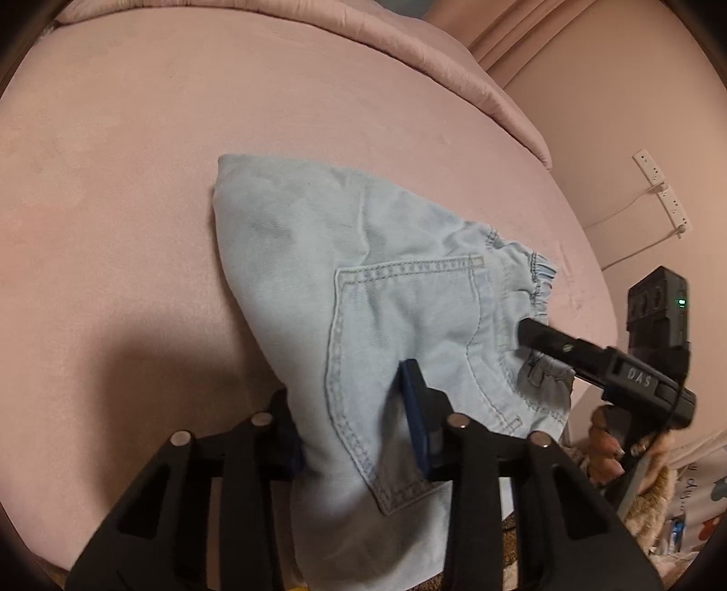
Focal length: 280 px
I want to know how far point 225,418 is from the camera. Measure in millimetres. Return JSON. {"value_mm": 87}
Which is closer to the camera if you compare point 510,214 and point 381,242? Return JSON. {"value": "point 381,242"}
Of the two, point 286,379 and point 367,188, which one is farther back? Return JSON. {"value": "point 367,188"}
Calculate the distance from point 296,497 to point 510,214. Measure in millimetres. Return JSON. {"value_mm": 371}
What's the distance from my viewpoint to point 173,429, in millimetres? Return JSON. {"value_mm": 75}
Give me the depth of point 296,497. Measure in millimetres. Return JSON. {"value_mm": 82}
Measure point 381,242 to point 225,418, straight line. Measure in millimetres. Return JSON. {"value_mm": 104}
